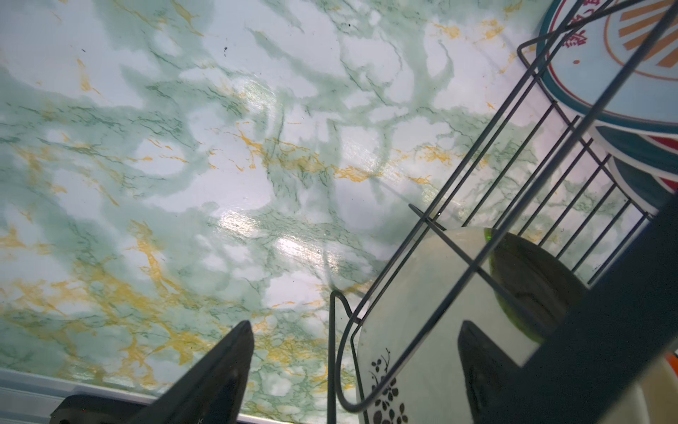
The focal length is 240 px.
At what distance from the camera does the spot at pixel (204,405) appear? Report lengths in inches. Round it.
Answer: 3 in
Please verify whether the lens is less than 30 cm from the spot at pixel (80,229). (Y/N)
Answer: Y
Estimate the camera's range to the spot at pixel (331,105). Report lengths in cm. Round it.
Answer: 17 cm
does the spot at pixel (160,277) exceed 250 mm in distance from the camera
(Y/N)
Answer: N
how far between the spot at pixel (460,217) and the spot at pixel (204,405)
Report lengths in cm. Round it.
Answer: 21 cm
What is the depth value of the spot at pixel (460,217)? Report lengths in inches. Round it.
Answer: 8 in
